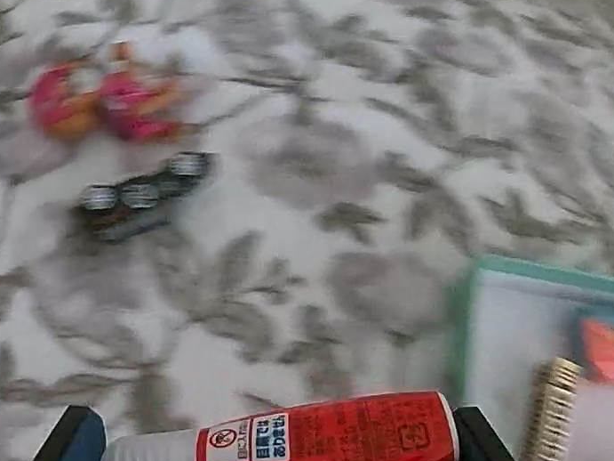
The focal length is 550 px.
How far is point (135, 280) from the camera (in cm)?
25.4
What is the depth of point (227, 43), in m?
0.307
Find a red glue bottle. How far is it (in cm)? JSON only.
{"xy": [371, 453], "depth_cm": 9.9}
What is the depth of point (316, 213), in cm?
27.7
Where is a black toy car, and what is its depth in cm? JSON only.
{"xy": [130, 208], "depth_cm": 23.8}
